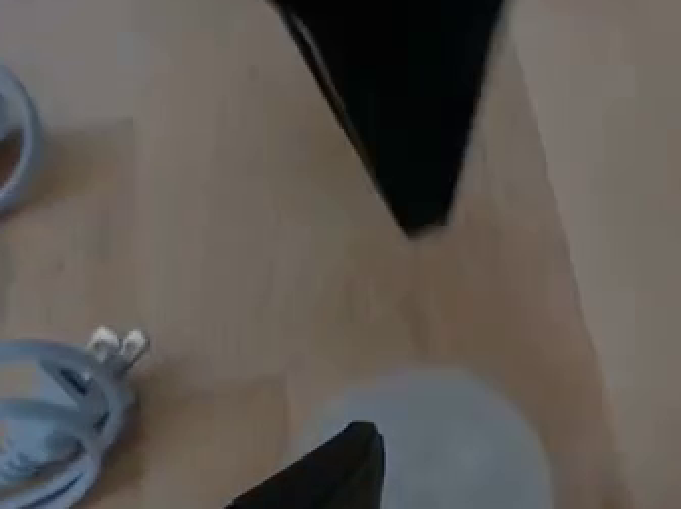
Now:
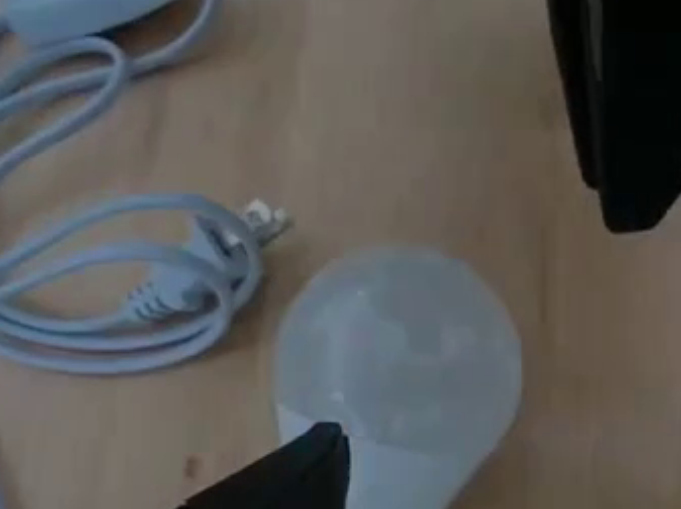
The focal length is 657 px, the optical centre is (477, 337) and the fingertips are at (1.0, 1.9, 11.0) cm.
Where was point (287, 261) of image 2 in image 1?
[153, 384]
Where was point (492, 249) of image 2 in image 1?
[362, 325]
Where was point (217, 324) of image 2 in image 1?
[88, 469]
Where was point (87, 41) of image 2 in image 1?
out of view
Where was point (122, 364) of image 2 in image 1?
out of view
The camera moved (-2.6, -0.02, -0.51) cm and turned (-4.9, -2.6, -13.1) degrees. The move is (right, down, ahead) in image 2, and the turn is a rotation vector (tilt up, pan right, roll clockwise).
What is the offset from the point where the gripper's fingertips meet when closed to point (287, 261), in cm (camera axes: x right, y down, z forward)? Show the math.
In image 1: (153, 384)
Lens distortion: small
Without the rotation = (153, 384) rotated by (4.9, 2.6, 13.1) degrees = (193, 258)
Parallax in x = 193 - 287 = -94 px
Pixels from centre = 193 - 477 = -284 px
Depth = (focal length * move right - pixels from centre * move ahead) / parallax = (657 * (-2.6) - (-284) * (-0.51)) / (-94) = (-1708.2 - 144.84) / (-94) = -1853.04 / (-94) = 19.7 cm
Right of the camera = (x - centre x) * depth / focal length = (287 - 477) * 19.7 / 657 = -5.7 cm
Down from the camera = (y - centre y) * depth / focal length = (261 - 337) * 19.7 / 657 = -2.3 cm
From the fingertips = (right, down, depth) - fingertips = (-5.7, -2.3, 19.7) - (1.0, 1.9, 11.0) = (-6.7, -4.2, 8.7) cm
Between the fingers? no
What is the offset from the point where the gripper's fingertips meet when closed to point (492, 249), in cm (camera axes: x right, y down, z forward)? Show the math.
In image 1: (362, 325)
Lens distortion: small
Without the rotation = (362, 325) rotated by (4.9, 2.6, 13.1) degrees = (404, 247)
Parallax in x = 404 - 492 = -88 px
Pixels from centre = 404 - 477 = -73 px
Depth = (focal length * move right - pixels from centre * move ahead) / parallax = (657 * (-2.6) - (-73) * (-0.51)) / (-88) = (-1708.2 - 37.23) / (-88) = -1745.43 / (-88) = 19.8 cm
Right of the camera = (x - centre x) * depth / focal length = (492 - 477) * 19.8 / 657 = 0.5 cm
Down from the camera = (y - centre y) * depth / focal length = (249 - 337) * 19.8 / 657 = -2.7 cm
From the fingertips = (right, down, depth) - fingertips = (0.5, -2.7, 19.8) - (1.0, 1.9, 11.0) = (-0.5, -4.6, 8.8) cm
Between the fingers? no
